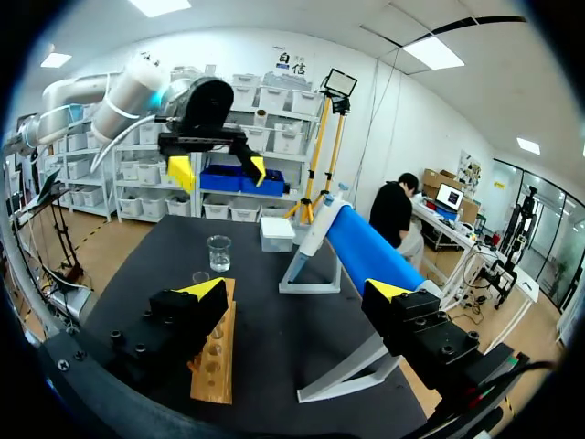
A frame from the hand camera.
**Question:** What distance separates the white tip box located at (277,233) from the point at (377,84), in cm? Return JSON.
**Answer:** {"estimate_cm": 268.2}

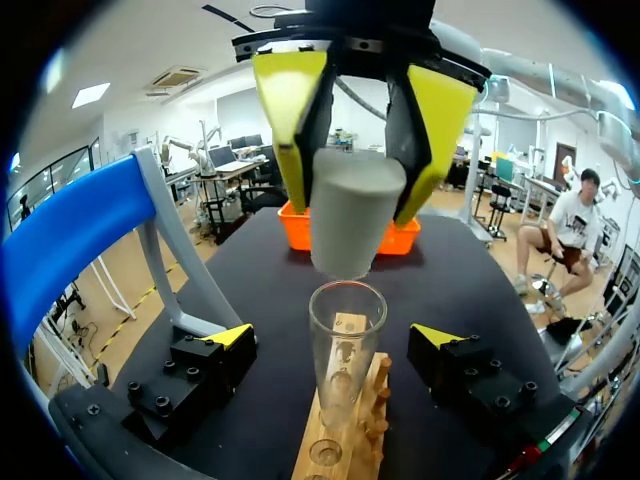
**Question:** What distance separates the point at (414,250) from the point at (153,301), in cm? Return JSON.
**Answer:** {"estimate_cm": 192.7}

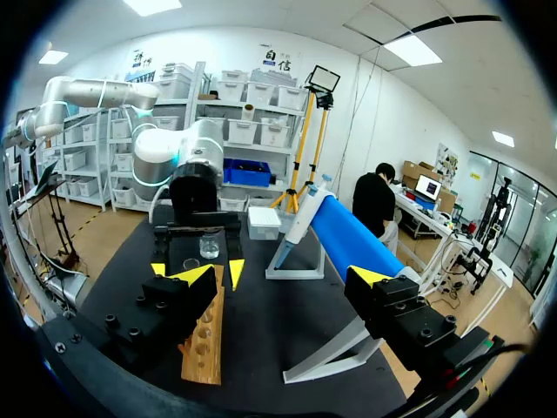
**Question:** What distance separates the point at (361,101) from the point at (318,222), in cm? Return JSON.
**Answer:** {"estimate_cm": 269.9}

